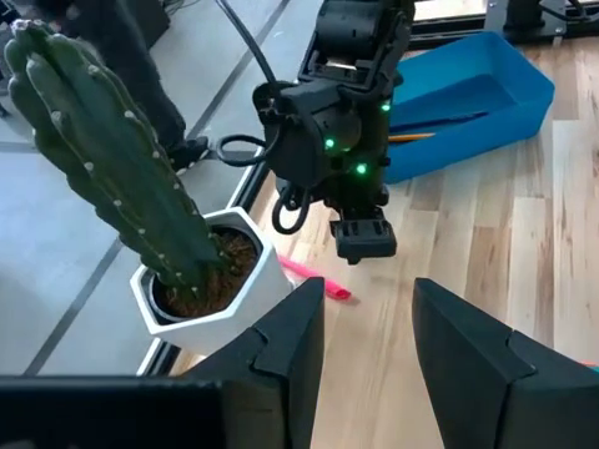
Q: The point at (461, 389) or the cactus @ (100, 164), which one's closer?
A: the point at (461, 389)
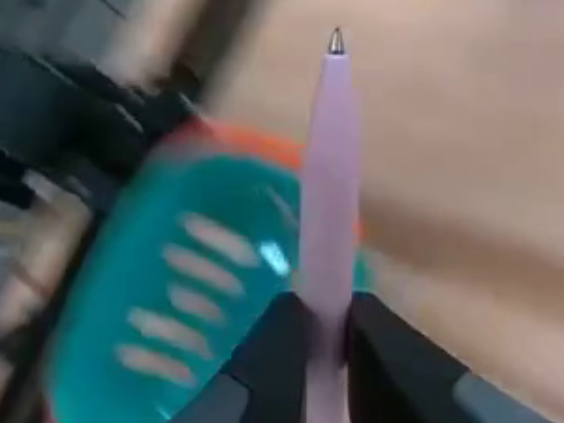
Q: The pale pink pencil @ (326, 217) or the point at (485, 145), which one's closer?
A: the pale pink pencil @ (326, 217)
